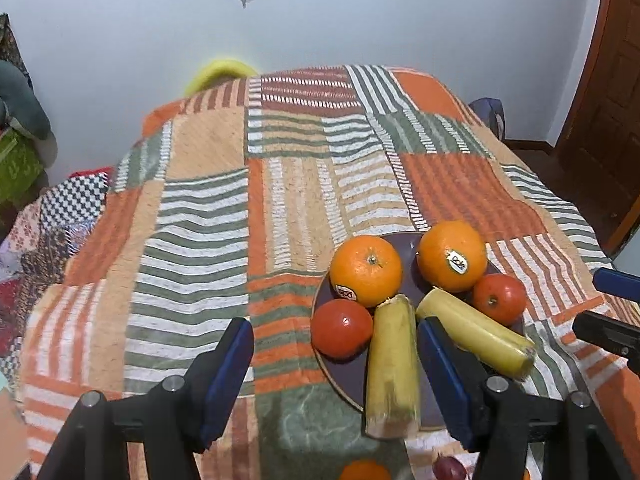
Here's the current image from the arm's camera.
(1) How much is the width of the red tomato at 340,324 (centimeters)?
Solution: 4.7 centimeters
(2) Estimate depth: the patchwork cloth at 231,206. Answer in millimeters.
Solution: 362 millimeters
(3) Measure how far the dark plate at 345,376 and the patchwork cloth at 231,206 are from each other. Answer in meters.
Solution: 0.245 meters
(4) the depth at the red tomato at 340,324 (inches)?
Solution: 8.6 inches
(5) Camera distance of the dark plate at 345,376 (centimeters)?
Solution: 22.2 centimeters
